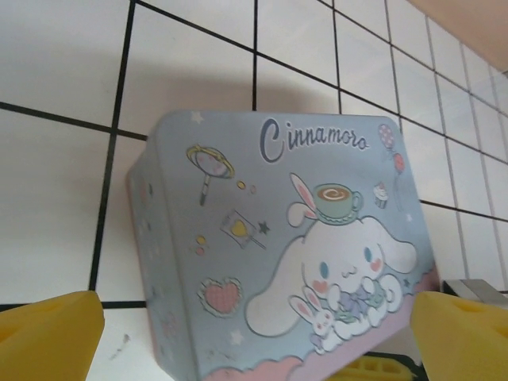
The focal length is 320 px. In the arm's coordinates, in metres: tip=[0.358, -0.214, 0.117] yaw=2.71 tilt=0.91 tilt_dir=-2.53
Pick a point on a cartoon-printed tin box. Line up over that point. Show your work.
Cartoon-printed tin box: at (286, 259)
Spot straight below the gripper: (209, 301)
Offset right in the image ~ 0.037 m
Offset up in the image ~ 0.017 m
Image right, in the arm's axes = (cos(yaw), sin(yaw)) = (cos(2.71), sin(2.71)) = (-0.908, 0.418)
Image up, in the arm's axes = (-sin(yaw), cos(yaw)) = (-0.418, -0.908)
Move = offset right * image right + offset up * image up = 0.037 * (-0.908, 0.418) + 0.017 * (-0.418, -0.908) = (-0.041, 0.000) m
Goal = tip + move = (0.358, -0.214) + (-0.041, 0.000) = (0.317, -0.214) m
Length of the move = sqrt((-0.041)**2 + 0.000**2) = 0.041 m
Already lined up (within 0.02 m)? 0.041 >= 0.02, so no
